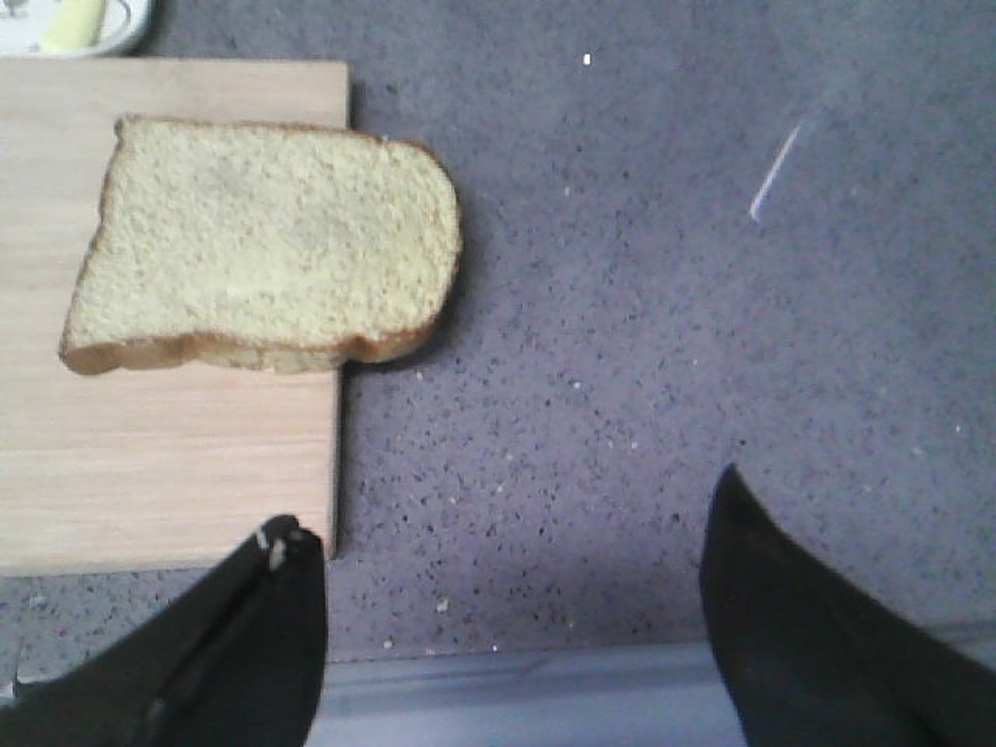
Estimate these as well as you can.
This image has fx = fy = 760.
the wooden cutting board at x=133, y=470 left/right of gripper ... Left
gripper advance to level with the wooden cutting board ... 14.3 cm
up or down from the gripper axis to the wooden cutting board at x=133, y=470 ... Down
